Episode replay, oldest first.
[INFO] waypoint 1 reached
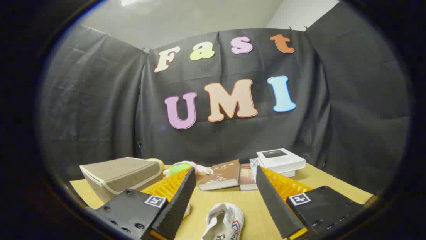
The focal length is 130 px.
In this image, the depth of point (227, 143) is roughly 37.2 inches.
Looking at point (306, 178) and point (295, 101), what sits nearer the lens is point (306, 178).
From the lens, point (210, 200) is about 15.1 inches away.
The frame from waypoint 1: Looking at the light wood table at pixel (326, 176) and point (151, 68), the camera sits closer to the light wood table at pixel (326, 176).
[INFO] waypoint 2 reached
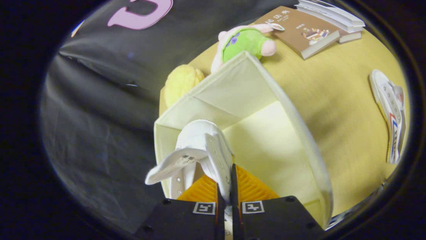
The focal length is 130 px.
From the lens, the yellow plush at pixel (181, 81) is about 14.4 inches away.
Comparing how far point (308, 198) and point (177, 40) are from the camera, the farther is point (177, 40).
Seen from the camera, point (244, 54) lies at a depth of 5.1 inches.
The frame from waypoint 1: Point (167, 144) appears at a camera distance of 41.5 inches.
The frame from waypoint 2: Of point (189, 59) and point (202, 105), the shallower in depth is point (202, 105).
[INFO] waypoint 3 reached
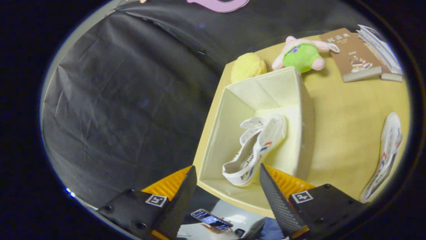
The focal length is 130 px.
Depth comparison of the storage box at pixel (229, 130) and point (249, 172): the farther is the storage box at pixel (229, 130).
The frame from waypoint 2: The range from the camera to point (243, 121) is 11.3 inches.
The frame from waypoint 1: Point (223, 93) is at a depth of 38.7 inches.
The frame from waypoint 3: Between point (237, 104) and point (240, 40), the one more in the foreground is point (237, 104).
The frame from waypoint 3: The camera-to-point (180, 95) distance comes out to 30.3 inches.
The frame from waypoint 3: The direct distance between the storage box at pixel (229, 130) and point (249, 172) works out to 5.3 inches.
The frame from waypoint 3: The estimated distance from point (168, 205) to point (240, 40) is 35.5 inches.
